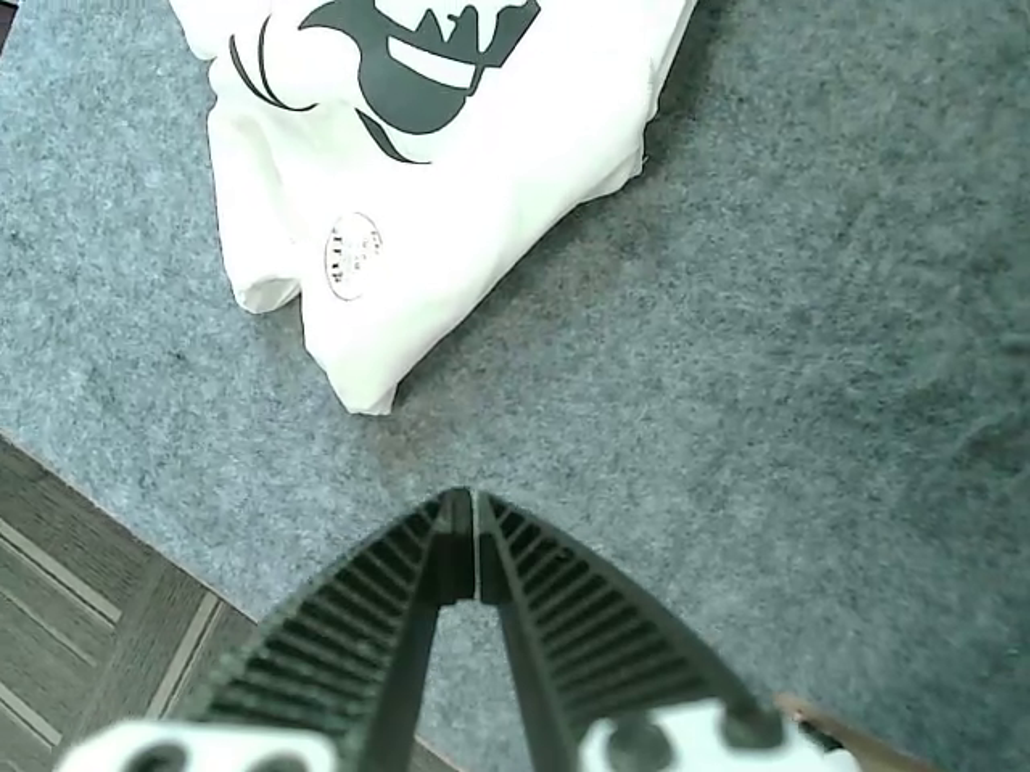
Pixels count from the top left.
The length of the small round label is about 25 millimeters.
